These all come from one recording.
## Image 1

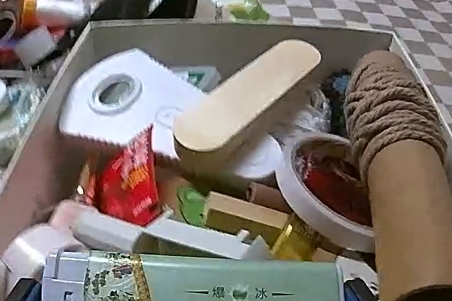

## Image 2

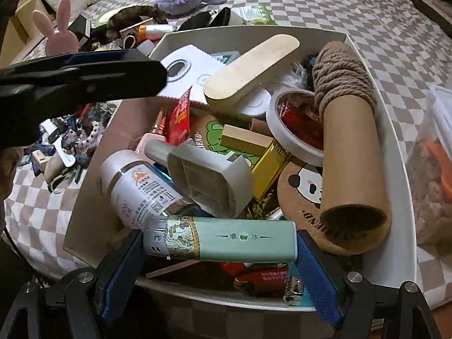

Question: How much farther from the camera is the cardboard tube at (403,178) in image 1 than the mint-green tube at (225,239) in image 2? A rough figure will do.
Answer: 8 centimeters

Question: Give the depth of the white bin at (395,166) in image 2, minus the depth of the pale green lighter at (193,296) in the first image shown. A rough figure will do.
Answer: 3 centimeters

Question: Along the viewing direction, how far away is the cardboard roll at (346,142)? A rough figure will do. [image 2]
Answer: approx. 12 centimeters

